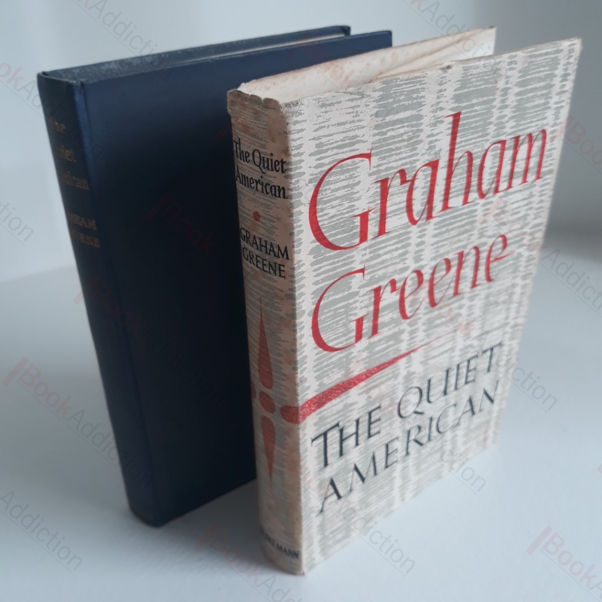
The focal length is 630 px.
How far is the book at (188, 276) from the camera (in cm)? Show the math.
Opposite edges: (213, 43), (213, 499)
Real span ≈ 19.5 cm
Apparent span = 499 - 43 = 456 px
Depth = focal length * real span / apparent span = 630 * 19.5 / 456 = 26.9 cm
